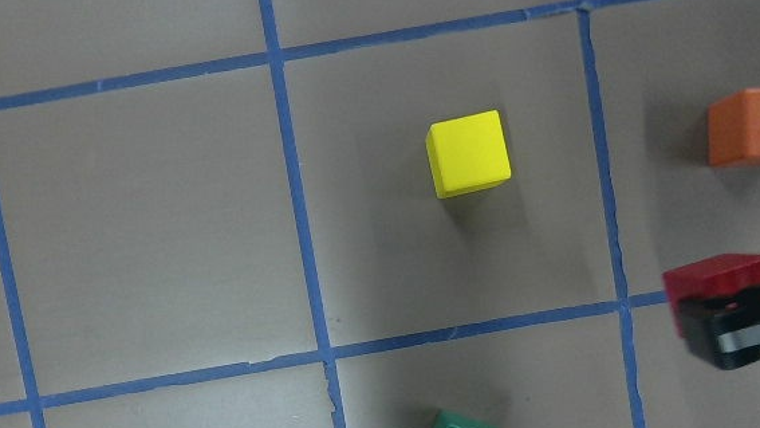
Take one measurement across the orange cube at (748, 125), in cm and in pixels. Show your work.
Physical size ~ 5.4 cm
Endpoints: (748, 89), (748, 164)
Apparent size = 164 - 89 = 75 px
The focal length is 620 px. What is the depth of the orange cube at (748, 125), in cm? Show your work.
Distance = focal length * physical size / apparent size = 620 * 5.4 / 75 = 44.6 cm
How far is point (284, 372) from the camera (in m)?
0.499
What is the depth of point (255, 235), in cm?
49.3
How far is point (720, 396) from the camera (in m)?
0.502
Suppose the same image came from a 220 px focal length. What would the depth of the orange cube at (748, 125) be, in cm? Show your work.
Distance = focal length * physical size / apparent size = 220 * 5.4 / 75 = 15.8 cm
